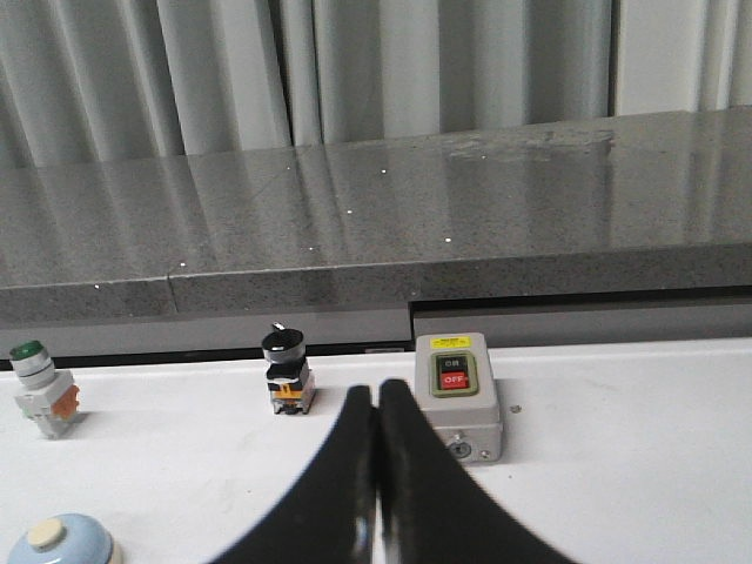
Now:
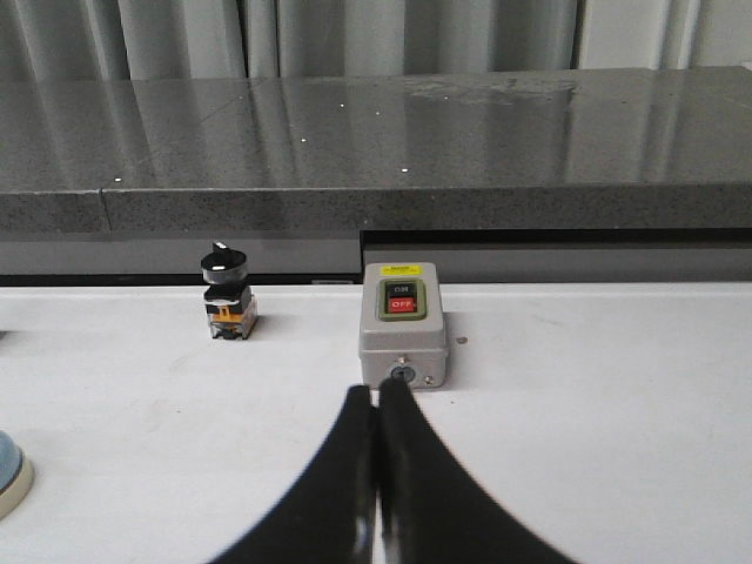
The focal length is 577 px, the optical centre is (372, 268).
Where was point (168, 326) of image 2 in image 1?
[232, 402]
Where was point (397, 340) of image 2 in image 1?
[452, 416]
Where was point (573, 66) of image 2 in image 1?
[611, 111]
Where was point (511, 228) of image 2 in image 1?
[557, 293]
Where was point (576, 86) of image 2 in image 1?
[613, 136]
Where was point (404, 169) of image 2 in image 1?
[448, 239]
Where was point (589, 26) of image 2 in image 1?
[622, 74]
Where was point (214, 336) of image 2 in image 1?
[276, 412]
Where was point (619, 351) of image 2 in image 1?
[676, 416]
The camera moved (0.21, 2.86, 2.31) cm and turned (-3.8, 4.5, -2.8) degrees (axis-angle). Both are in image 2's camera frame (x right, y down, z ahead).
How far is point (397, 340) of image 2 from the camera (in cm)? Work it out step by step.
Same point in image 1: (452, 416)
Lens distortion: small
Corrected for the turn = (452, 416) rotated by (3.8, -4.5, 2.8) degrees = (399, 377)
Disparity in y = 377 - 340 = 37 px
Pixels from centre = 377 - 268 = 109 px
Depth = (focal length * move down - pixels from centre * move ahead) / disparity = (577 * 2.86 - 109 * 2.31) / 37 = (1650.22 - 251.79) / 37 = 1398.43 / 37 = 37.8 cm
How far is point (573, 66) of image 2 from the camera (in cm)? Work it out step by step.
Same point in image 1: (611, 111)
Lens distortion: small
Corrected for the turn = (611, 111) rotated by (3.8, -4.5, 2.8) degrees = (572, 85)
Disparity in y = 85 - 66 = 19 px
Pixels from centre = 85 - 268 = -183 px
Depth = (focal length * move down - pixels from centre * move ahead) / disparity = (577 * 2.86 - (-183) * 2.31) / 19 = (1650.22 - (-422.73)) / 19 = 2072.95 / 19 = 109.1 cm
